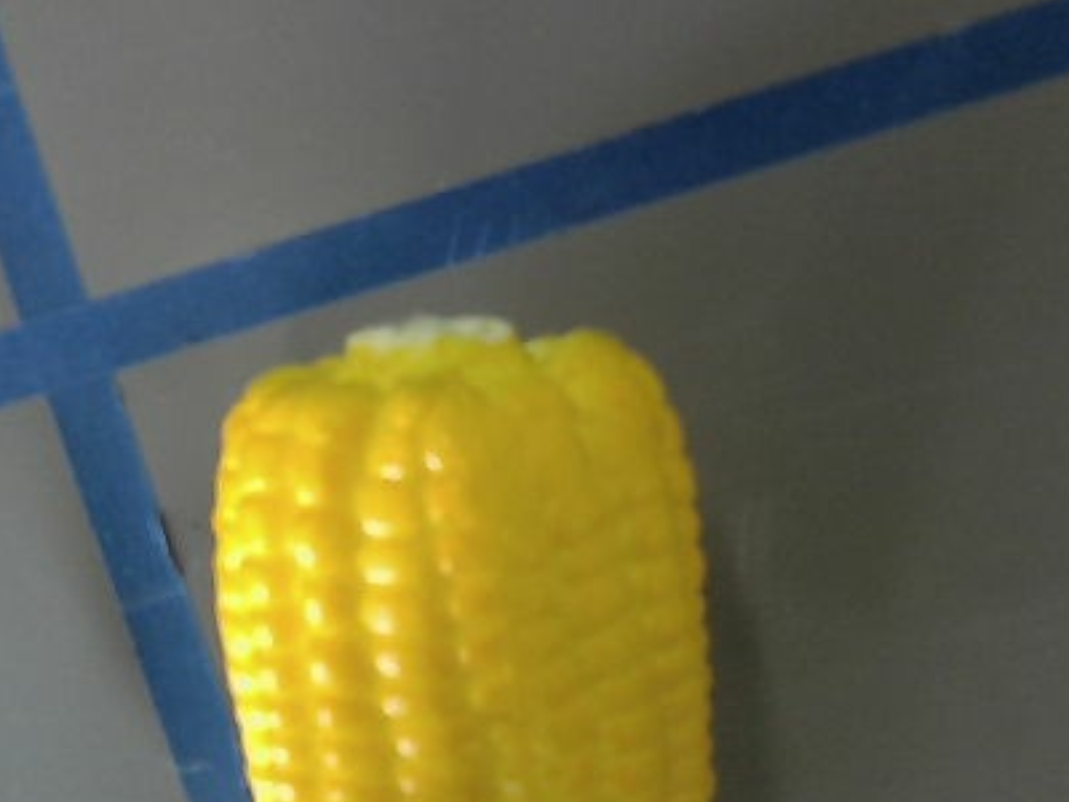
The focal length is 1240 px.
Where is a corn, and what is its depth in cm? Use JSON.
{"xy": [461, 570], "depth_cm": 11.1}
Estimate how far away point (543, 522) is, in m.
0.114
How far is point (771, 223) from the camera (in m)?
0.163
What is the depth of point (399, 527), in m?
0.111
